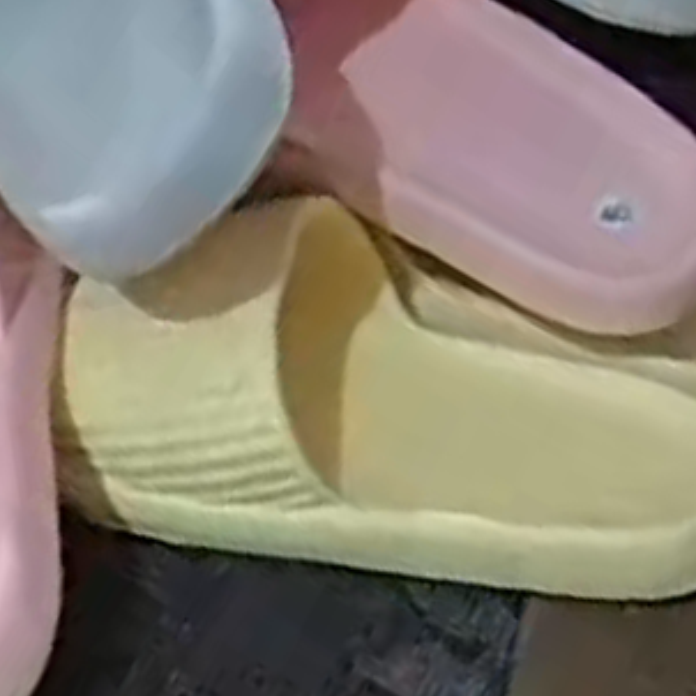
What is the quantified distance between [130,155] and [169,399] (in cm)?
7.7

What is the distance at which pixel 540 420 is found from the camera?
50.1 centimetres

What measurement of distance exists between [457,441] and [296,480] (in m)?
0.06

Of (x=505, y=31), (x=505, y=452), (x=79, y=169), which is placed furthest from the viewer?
(x=505, y=31)

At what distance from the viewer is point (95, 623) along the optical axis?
1.492 ft

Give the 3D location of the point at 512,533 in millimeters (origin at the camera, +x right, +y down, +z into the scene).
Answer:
(46, 51, 466)

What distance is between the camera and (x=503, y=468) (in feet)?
1.62

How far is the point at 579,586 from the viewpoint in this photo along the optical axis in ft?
1.53

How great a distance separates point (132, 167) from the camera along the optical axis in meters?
0.44

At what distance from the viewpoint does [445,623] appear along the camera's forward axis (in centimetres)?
46.9

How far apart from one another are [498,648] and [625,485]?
0.06 m

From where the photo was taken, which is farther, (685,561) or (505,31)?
(505,31)

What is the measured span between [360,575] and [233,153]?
130 mm

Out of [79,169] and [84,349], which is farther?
[84,349]

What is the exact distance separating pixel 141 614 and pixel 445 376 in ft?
0.37

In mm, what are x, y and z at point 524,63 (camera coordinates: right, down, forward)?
(60, -96, 550)

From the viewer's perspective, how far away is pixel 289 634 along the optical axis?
1.523ft

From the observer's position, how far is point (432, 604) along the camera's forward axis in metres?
0.47

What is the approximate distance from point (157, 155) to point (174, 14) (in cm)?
4.5

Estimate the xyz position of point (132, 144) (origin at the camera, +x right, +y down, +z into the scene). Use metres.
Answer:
(-0.057, -0.054, 0.441)

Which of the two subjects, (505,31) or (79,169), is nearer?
(79,169)

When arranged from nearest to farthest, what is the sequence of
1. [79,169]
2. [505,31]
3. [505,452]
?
1. [79,169]
2. [505,452]
3. [505,31]

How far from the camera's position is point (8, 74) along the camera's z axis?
483 mm
